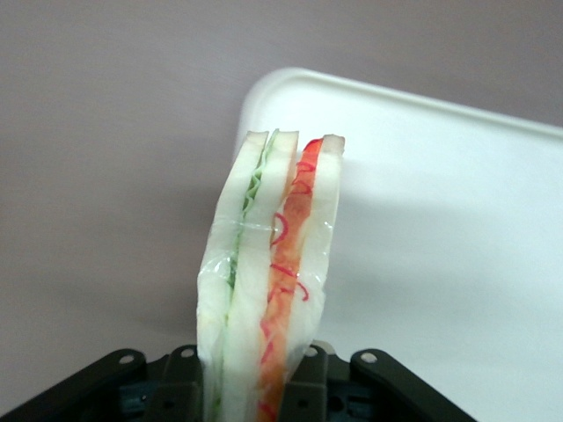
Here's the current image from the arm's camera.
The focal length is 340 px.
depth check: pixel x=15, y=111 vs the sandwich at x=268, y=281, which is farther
pixel x=15, y=111
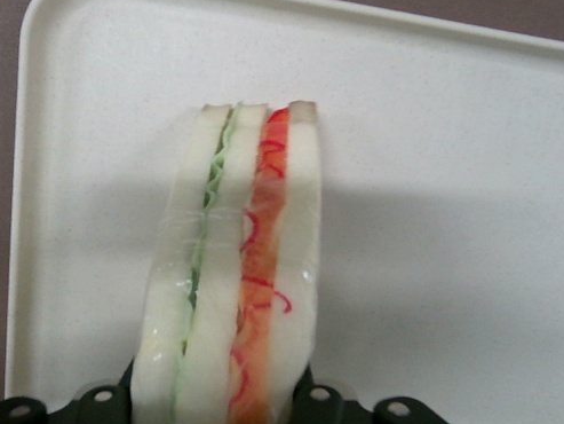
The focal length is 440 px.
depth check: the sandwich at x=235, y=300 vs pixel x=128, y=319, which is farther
pixel x=128, y=319
